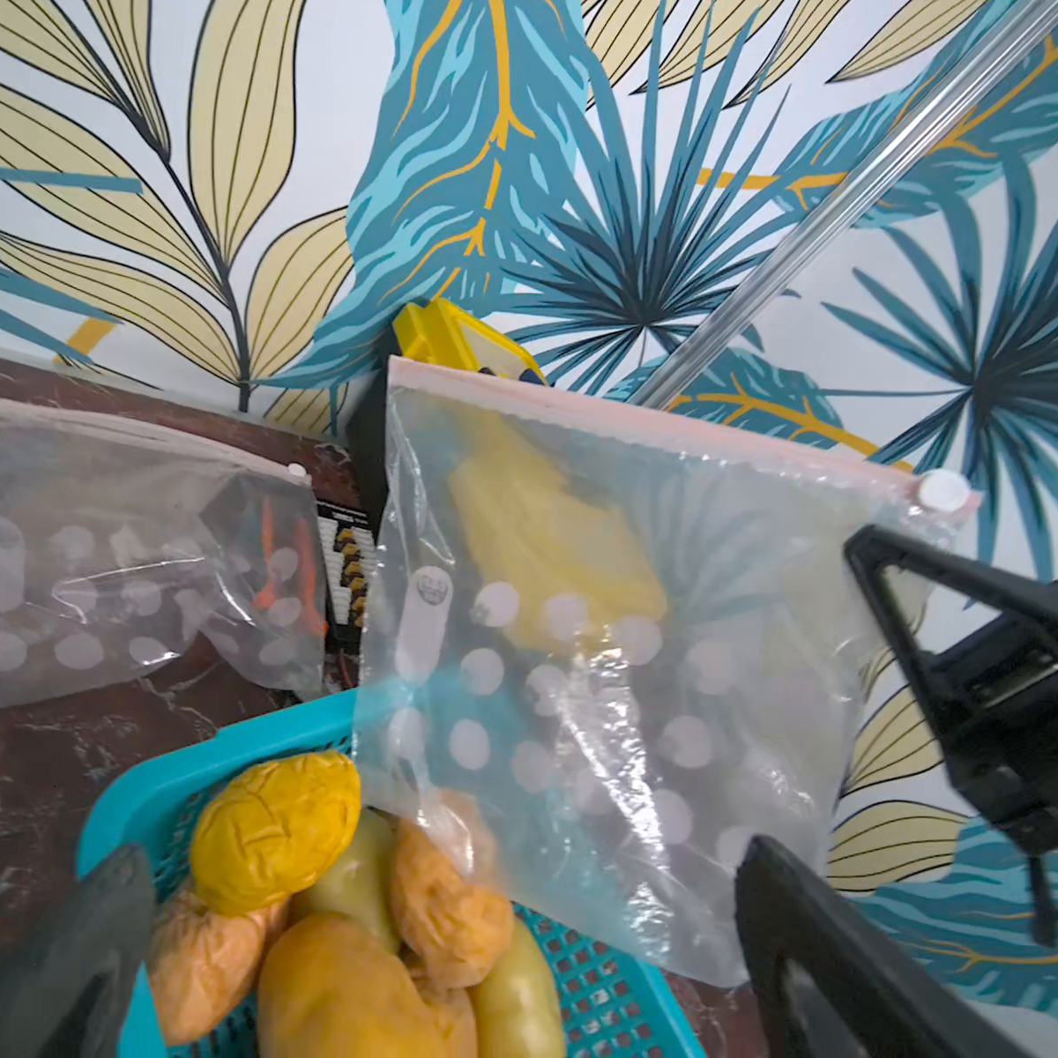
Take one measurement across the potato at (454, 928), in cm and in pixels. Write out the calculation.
Actual size ~ 6.1 cm
Endpoints: (392, 877), (494, 961)
Size in pixels = sqrt((494 - 392)**2 + (961 - 877)**2) = 132 px
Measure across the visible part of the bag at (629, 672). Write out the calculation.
Actual size ~ 23.3 cm
Endpoints: (575, 928), (684, 418)
Size in pixels = sqrt((684 - 575)**2 + (928 - 418)**2) = 522 px
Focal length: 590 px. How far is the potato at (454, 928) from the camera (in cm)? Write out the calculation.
Depth = focal length * actual size / size in pixels = 590 * 6.1 / 132 = 27.3 cm
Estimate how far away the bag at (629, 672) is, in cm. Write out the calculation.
Depth = focal length * actual size / size in pixels = 590 * 23.3 / 522 = 26.3 cm
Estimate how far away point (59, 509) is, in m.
0.393
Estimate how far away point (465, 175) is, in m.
0.530
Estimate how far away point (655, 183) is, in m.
0.619
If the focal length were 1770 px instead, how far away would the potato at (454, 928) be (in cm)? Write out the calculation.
Depth = focal length * actual size / size in pixels = 1770 * 6.1 / 132 = 81.8 cm
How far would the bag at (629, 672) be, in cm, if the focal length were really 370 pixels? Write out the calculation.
Depth = focal length * actual size / size in pixels = 370 * 23.3 / 522 = 16.5 cm
